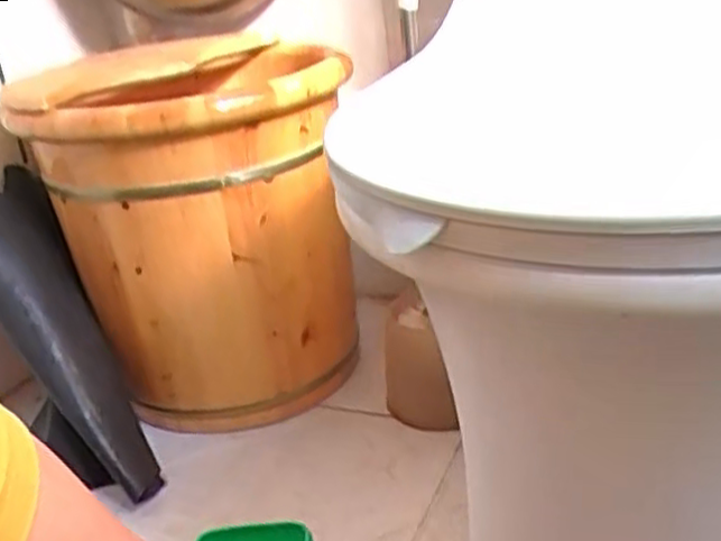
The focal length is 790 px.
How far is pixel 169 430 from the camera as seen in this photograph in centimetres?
94.5

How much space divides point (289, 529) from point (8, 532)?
0.410 m

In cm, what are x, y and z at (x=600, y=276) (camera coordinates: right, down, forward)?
(9.0, 0.2, 29.7)

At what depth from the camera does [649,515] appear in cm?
40.7

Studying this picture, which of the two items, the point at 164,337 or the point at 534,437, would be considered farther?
the point at 164,337

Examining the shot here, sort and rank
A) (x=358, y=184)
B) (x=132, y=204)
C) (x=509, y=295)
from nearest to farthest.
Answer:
(x=509, y=295) < (x=358, y=184) < (x=132, y=204)

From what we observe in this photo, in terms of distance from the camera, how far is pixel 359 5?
127.6cm

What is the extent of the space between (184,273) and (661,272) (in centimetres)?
63.4

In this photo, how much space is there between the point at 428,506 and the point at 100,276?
17.40 inches

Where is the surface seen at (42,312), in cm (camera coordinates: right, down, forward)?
(-34.4, 4.5, 86.0)

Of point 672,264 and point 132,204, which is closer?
point 672,264

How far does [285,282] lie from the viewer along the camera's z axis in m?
0.859

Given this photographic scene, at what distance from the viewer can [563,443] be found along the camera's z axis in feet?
1.312

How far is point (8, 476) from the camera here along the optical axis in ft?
0.881

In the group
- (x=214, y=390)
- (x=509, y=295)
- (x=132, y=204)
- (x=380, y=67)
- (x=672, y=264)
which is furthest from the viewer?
(x=380, y=67)

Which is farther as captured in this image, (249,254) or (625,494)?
(249,254)

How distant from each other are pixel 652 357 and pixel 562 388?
53 mm

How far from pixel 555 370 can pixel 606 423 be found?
0.042m

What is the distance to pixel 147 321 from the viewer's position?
879 mm

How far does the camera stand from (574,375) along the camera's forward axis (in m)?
0.357

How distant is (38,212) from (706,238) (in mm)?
854

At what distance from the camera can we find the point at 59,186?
0.857 m

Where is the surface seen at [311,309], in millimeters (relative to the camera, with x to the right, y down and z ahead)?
(-56, 44, 902)
